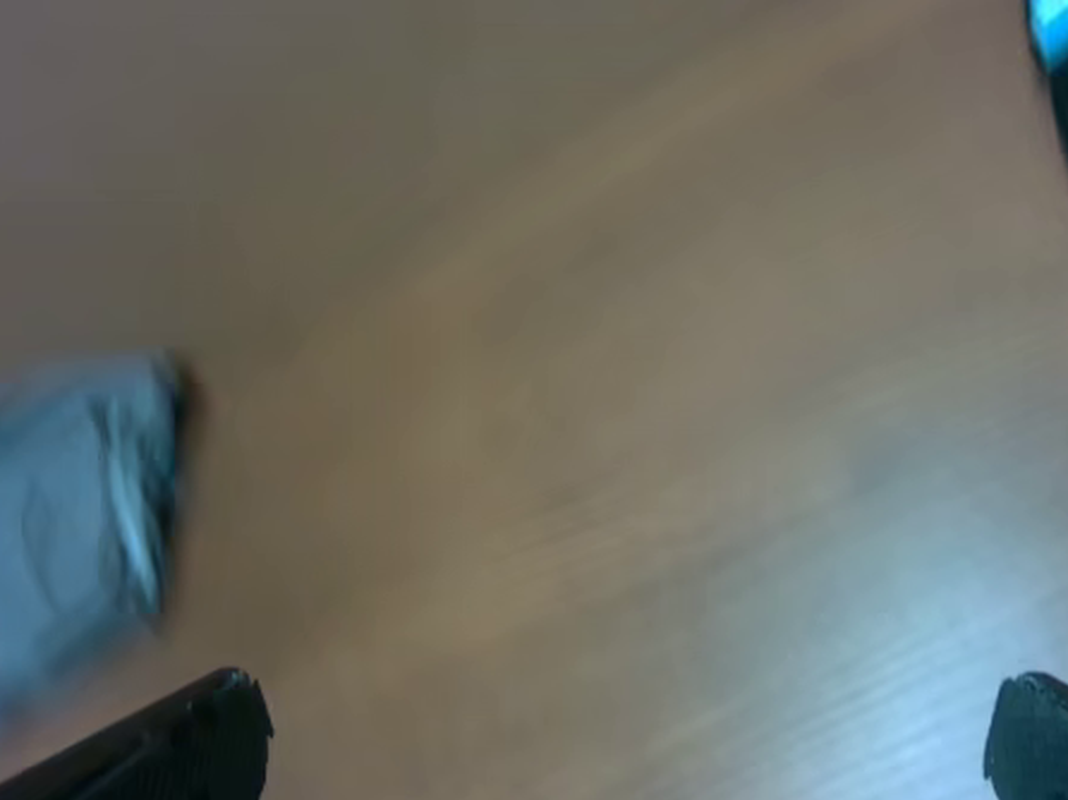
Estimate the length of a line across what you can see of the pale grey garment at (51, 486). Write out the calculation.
Physical span ≈ 33.1 cm
Opposite edges: (51, 370), (51, 691)
Span in the image = 691 − 370 = 321 px
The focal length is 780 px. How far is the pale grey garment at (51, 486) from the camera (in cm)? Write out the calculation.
Depth = focal length × physical span ÷ span in the image = 780 × 33.1 ÷ 321 = 80.4 cm
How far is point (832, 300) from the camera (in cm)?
51.1
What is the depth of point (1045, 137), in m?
0.493
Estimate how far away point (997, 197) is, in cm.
49.0
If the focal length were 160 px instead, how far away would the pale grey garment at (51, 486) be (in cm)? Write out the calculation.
Depth = focal length × physical span ÷ span in the image = 160 × 33.1 ÷ 321 = 16.5 cm
